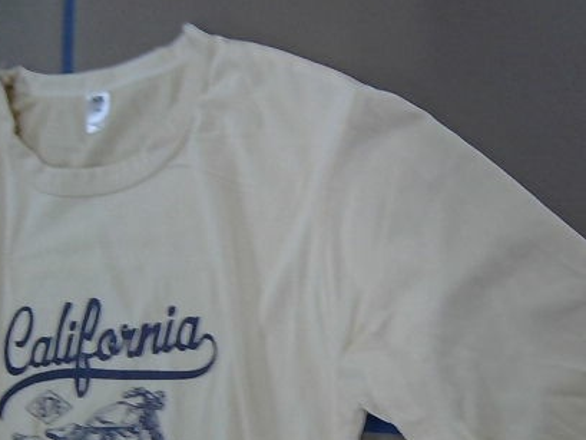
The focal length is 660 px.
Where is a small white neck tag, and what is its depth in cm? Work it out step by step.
Pixel: (96, 101)
Endpoints: (97, 92), (97, 131)
Apparent size = 131 - 92 = 39 px
Actual size ~ 2.6 cm
Depth = focal length * actual size / apparent size = 660 * 2.6 / 39 = 44.0 cm
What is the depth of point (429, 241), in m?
0.35
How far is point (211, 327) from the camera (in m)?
0.39
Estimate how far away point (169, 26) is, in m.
0.42
